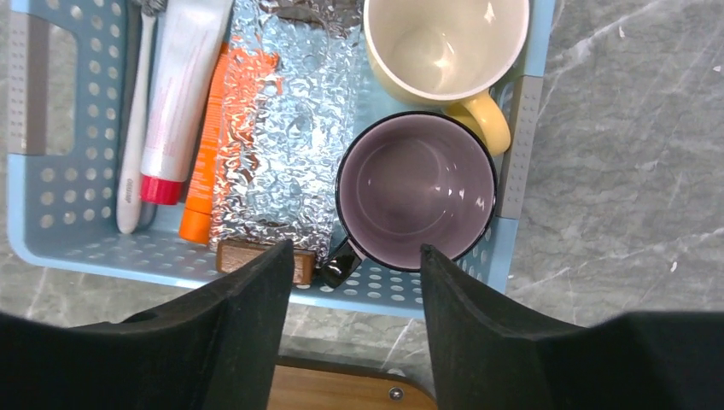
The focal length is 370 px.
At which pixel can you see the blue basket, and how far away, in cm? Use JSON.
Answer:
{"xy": [52, 248], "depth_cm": 22.6}

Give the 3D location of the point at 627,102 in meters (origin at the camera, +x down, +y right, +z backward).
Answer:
(-0.077, 0.198, -0.281)

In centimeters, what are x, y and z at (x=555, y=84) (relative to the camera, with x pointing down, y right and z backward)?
(-9.0, 14.2, -28.1)

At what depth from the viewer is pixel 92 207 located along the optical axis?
253 mm

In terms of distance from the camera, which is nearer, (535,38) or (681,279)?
(535,38)

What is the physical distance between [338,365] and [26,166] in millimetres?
248

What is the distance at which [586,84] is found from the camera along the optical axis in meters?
0.280

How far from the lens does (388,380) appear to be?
0.282 meters

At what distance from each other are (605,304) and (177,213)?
0.353m

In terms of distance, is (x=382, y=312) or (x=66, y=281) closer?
(x=382, y=312)

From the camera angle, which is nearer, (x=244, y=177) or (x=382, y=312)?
(x=382, y=312)

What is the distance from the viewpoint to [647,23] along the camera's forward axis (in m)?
0.274

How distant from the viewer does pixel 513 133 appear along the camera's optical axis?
20.5 cm

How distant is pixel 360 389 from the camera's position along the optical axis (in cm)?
28.4

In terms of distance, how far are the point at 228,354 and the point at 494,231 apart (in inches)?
6.64

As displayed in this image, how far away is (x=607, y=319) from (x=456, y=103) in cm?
22.9

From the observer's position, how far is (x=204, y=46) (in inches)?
10.51

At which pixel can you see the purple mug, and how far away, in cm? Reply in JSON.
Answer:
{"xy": [416, 183], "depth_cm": 24.6}

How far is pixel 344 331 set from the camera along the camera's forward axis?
307mm
